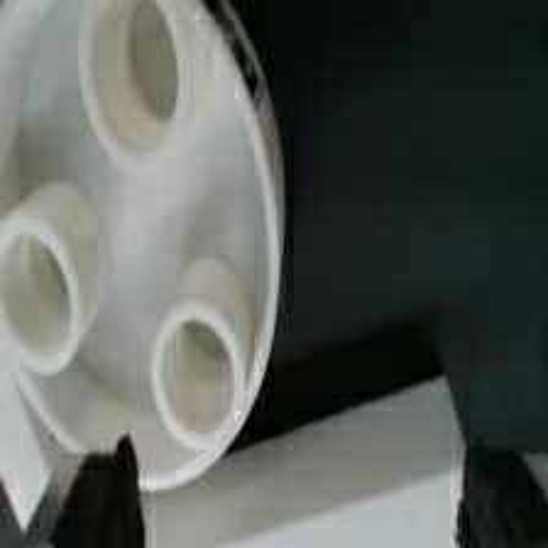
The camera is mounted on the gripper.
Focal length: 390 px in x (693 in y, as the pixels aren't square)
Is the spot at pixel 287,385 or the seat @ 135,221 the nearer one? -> Should be the seat @ 135,221.
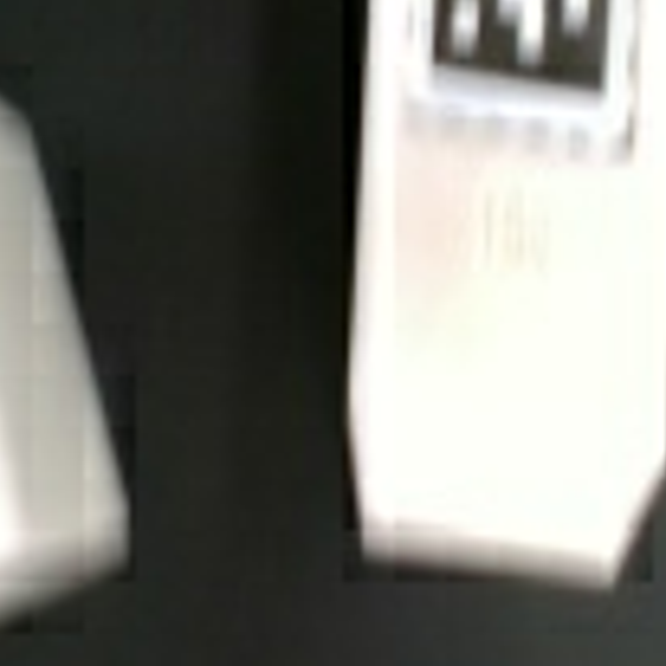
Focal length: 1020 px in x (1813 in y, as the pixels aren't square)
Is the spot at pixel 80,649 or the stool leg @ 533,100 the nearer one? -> Should be the stool leg @ 533,100.
